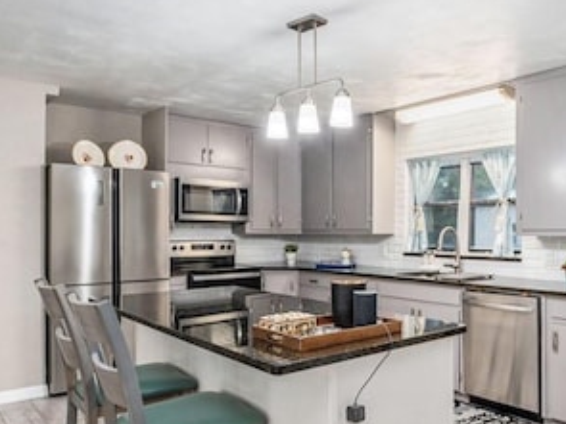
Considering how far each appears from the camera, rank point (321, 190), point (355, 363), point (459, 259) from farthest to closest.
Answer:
point (321, 190) → point (459, 259) → point (355, 363)

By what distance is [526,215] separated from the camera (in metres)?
3.75

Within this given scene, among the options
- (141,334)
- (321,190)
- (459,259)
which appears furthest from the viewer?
(321,190)

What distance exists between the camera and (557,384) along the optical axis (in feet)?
10.6

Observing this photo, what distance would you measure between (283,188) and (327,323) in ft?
13.3

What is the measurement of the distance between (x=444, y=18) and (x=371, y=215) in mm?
2626

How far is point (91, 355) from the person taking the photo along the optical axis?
7.41 ft

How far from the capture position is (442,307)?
4.00 meters

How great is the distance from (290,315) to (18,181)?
11.3 ft

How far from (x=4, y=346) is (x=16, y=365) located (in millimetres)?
169

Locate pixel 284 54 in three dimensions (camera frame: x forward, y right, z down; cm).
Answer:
(368, 4, -99)

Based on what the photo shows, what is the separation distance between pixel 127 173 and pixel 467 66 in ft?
9.37

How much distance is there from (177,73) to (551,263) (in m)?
3.06

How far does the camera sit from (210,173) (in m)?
5.76

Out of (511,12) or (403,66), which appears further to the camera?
(403,66)

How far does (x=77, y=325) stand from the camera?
231 cm

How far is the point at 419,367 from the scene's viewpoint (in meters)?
2.05

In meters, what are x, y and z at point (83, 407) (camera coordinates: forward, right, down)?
(2.53, -0.80, 0.82)

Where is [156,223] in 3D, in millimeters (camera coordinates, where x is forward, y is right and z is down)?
(5076, -1012, 108)

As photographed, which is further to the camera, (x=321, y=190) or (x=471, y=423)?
(x=321, y=190)

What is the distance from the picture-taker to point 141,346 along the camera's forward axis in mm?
3366

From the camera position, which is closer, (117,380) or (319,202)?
(117,380)

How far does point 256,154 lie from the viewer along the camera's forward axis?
19.8 feet
